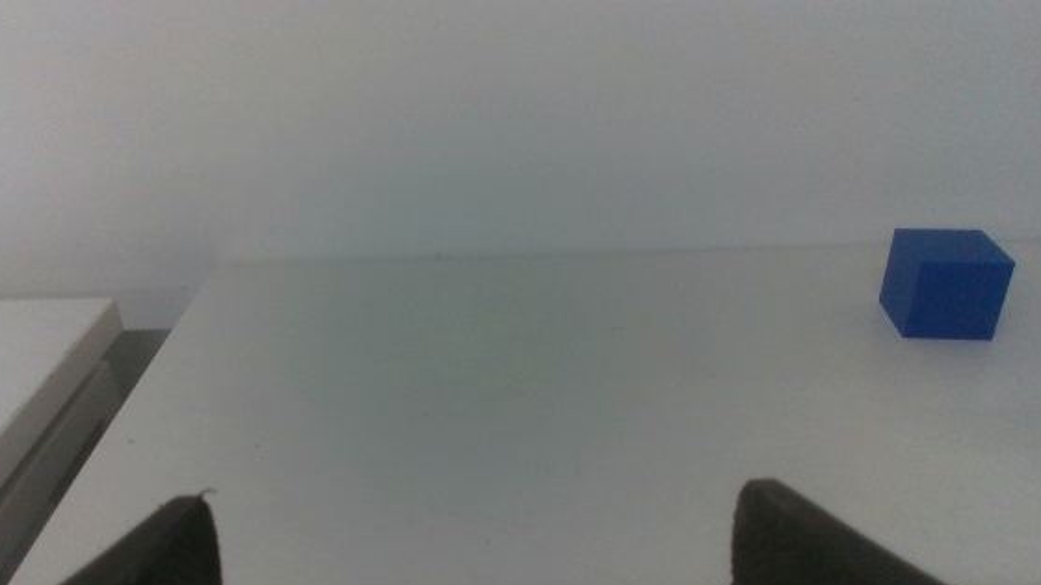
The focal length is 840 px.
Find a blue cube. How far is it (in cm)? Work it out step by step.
Position in the image: (945, 281)
Opposite edges: (945, 338), (948, 228)
Span in the image = √((948 - 945)² + (338 - 228)²) = 110 px
Physical span ≈ 6.6 cm
Distance = focal length · physical span / span in the image = 840 · 6.6 / 110 = 50.4 cm
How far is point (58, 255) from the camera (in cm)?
65.8
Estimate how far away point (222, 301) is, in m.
0.593
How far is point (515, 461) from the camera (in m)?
0.415
